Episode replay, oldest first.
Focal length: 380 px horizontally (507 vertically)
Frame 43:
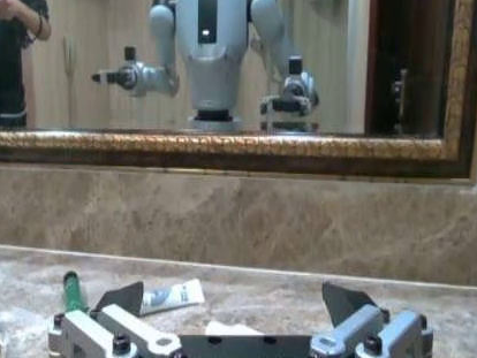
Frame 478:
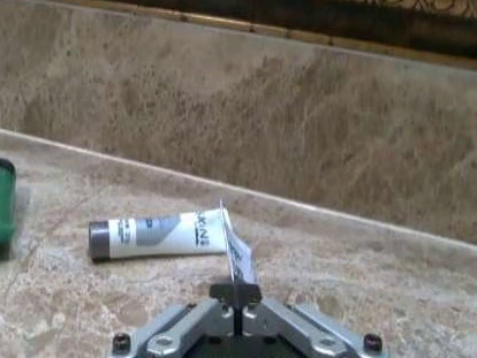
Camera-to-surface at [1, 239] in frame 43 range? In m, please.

Roughly 0.725 m.

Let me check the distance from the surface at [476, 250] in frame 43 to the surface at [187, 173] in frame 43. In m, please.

Roughly 0.469 m.

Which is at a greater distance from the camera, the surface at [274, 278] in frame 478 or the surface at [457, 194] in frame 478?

The surface at [457, 194] in frame 478.

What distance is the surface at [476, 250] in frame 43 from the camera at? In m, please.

Roughly 0.604 m.

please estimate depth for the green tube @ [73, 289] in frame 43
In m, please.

Roughly 0.547 m.

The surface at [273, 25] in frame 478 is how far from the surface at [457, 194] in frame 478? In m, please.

Roughly 0.212 m.

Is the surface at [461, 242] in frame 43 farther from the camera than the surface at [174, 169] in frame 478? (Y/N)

Y.

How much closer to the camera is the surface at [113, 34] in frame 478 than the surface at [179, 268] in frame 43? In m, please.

0.264 m.

